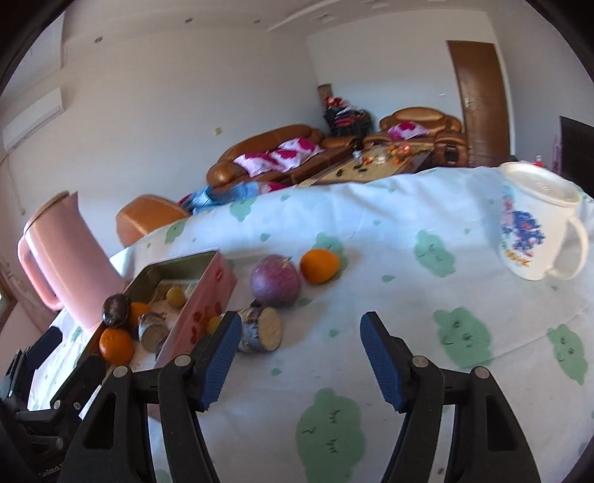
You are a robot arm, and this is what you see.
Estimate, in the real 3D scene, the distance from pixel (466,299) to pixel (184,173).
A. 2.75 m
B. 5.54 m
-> A
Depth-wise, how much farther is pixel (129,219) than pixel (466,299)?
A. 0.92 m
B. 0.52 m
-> A
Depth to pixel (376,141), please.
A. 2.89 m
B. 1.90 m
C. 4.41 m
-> A
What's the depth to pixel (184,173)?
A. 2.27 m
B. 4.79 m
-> A
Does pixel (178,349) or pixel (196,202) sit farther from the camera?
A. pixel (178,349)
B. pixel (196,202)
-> B
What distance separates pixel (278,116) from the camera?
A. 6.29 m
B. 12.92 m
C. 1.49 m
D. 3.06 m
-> D
